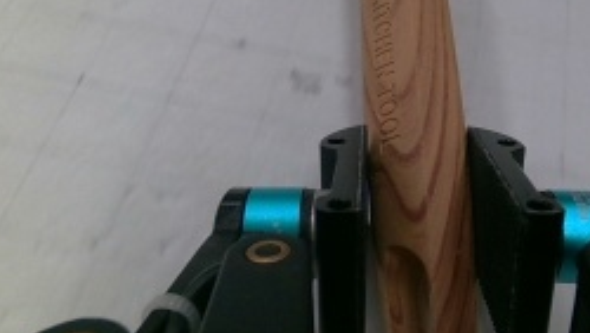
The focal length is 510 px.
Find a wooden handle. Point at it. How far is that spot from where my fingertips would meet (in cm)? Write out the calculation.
Where the fingertips would meet: pixel (412, 180), depth ~ 11.4 cm
Wooden handle: pixel (421, 211), depth ~ 8.2 cm
Ahead = object depth - fingertip depth = 8.2 - 11.4 = -3.2 cm
Right of the fingertips ~ -0.1 cm
Down from the fingertips ~ 0.3 cm
Total distance = sqrt(ahead**2 + right**2 + down**2) = sqrt((-3.2)**2 + (-0.1)**2 + 0.3**2) = 3.2 cm
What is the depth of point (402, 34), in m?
0.097
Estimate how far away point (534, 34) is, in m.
0.136
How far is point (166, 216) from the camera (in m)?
0.111
